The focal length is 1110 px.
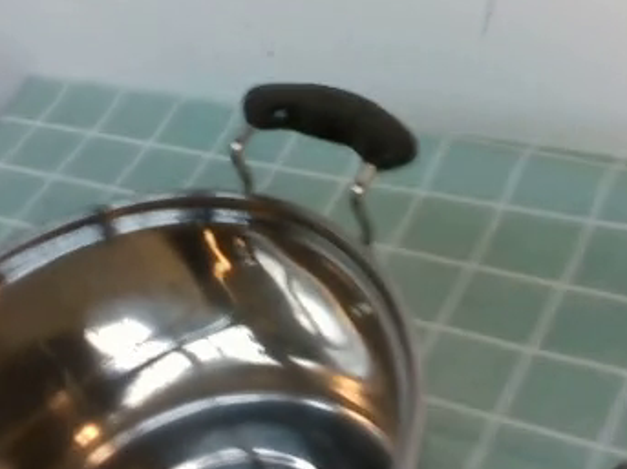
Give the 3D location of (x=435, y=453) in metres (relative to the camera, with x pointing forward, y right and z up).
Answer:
(0.499, 0.055, -0.099)

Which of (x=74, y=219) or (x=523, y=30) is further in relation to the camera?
(x=523, y=30)

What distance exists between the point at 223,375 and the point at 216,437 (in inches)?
1.14

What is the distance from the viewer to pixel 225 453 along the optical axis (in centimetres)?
50.4

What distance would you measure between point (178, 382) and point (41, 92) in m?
0.312

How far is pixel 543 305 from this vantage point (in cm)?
53.8

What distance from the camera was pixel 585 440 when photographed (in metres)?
0.483

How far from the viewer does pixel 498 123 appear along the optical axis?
61.1 cm

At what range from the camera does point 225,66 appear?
0.670 metres

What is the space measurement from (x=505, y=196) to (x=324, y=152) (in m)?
0.109

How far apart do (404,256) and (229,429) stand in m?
0.139

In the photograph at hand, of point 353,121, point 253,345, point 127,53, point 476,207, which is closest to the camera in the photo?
point 353,121

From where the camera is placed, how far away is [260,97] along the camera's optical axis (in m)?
0.446

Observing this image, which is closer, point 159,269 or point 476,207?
point 159,269

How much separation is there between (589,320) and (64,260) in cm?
24.4

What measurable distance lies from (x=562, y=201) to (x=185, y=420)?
8.91 inches

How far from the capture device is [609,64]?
0.545 m

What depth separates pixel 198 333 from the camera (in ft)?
1.641

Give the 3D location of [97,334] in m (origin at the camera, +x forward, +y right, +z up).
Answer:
(0.493, -0.095, -0.044)

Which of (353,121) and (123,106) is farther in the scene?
(123,106)

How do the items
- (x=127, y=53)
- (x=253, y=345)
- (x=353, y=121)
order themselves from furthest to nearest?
(x=127, y=53), (x=253, y=345), (x=353, y=121)

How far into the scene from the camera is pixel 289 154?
641 millimetres

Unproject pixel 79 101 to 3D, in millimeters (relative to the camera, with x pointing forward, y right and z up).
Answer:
(729, -152, 87)
